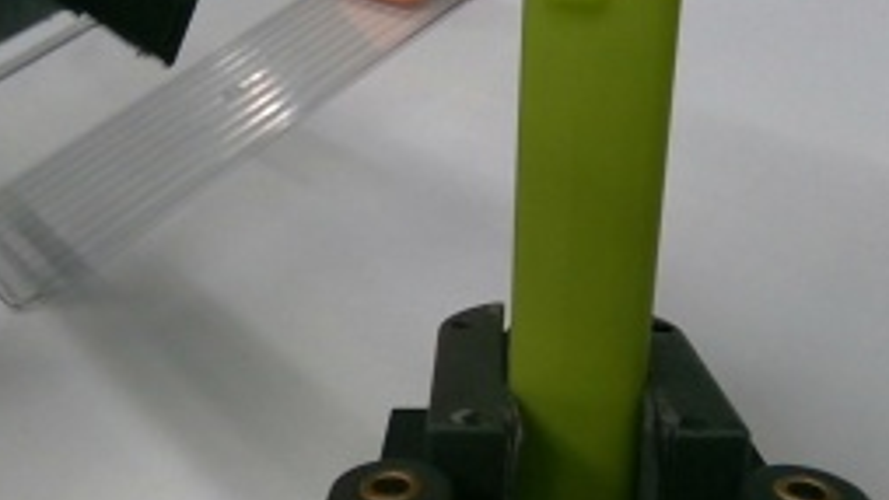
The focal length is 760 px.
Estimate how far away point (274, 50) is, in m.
0.359
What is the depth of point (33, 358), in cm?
25.5
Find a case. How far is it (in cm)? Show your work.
Position in the image: (593, 243)
Edge pixels: (514, 306), (650, 312)
Size in pixels = √((650 − 514)² + (312 − 306)²) = 136 px
True size ≈ 1.4 cm
Distance = focal length × true size / size in pixels = 760 × 1.4 / 136 = 7.8 cm
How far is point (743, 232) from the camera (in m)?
0.219
